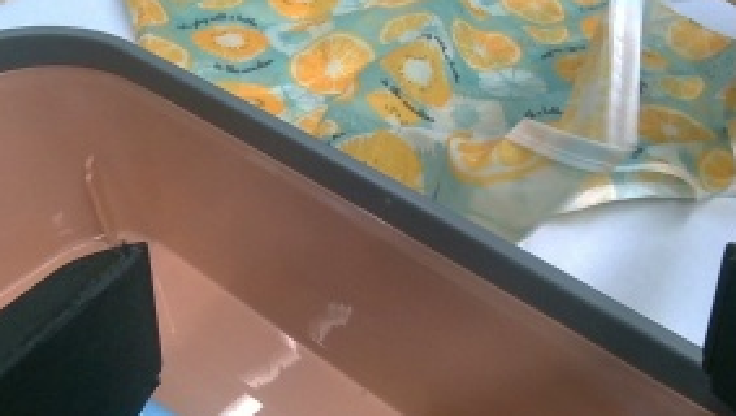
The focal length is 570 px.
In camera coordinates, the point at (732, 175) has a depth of 0.281 meters.
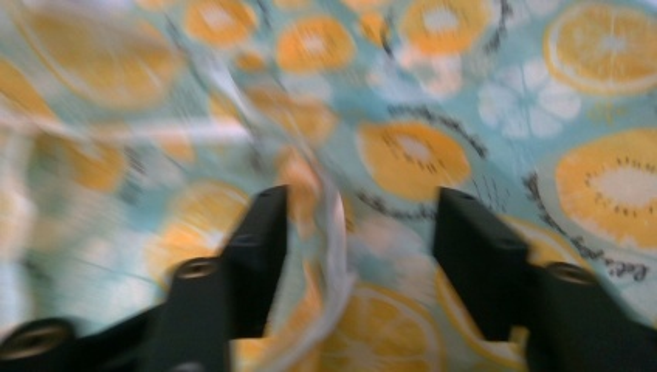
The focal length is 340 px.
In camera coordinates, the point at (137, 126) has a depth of 0.177 meters.
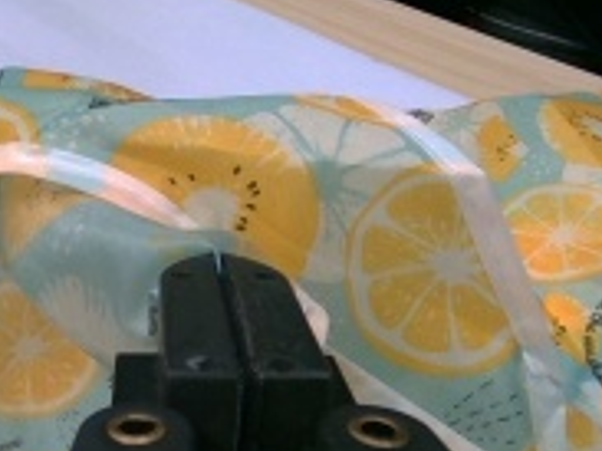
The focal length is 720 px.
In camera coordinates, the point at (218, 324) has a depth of 0.087 meters.
